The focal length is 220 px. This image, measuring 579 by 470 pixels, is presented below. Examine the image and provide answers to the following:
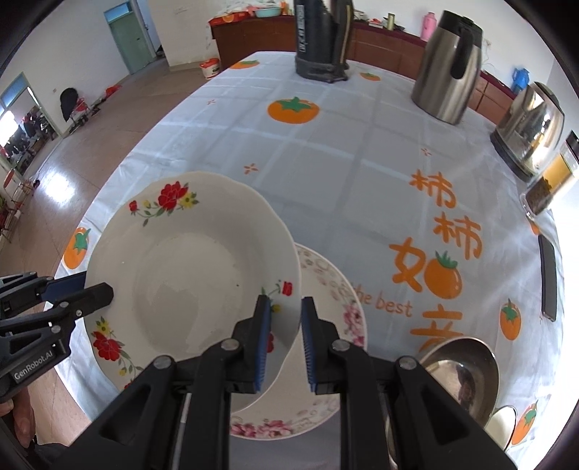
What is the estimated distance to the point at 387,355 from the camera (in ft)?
0.58

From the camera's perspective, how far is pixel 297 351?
179mm

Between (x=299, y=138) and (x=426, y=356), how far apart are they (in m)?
0.31

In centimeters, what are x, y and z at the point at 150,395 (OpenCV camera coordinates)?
(-4.2, 4.6, 4.9)

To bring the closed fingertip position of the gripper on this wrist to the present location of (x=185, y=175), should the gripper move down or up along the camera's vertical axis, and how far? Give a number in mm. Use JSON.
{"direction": "up", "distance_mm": 93}

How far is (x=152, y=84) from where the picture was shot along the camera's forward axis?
247.7 cm

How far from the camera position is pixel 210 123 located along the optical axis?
0.34 meters

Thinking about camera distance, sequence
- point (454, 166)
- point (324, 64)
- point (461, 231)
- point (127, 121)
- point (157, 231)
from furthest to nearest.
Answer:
point (127, 121) → point (324, 64) → point (454, 166) → point (461, 231) → point (157, 231)

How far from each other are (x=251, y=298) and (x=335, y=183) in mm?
182

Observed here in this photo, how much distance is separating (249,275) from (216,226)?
0.04 metres

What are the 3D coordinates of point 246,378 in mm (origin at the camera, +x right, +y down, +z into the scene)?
(-12, 44, 65)

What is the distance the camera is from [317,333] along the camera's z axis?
0.09 m

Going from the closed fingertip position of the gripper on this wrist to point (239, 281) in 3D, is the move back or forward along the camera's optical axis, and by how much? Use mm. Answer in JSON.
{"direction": "forward", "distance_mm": 21}

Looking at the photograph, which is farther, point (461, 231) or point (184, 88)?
point (184, 88)

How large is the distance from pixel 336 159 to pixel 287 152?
6.7 centimetres

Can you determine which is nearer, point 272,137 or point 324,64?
point 272,137

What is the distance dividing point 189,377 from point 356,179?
26.7 centimetres

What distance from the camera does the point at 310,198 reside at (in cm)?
25.2

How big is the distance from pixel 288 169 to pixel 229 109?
0.689ft

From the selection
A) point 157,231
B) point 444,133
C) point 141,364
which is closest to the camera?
point 141,364

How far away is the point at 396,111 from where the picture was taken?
327 mm

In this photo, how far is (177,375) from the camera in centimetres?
6.5

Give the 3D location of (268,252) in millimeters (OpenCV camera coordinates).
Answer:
(-9, 3, 138)

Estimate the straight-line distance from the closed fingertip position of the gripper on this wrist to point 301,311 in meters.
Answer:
0.02

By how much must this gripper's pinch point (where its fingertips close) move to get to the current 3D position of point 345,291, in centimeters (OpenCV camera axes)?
(4.9, -0.1, 4.2)

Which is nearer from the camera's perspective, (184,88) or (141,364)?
(141,364)

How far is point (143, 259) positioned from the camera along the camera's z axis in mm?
157
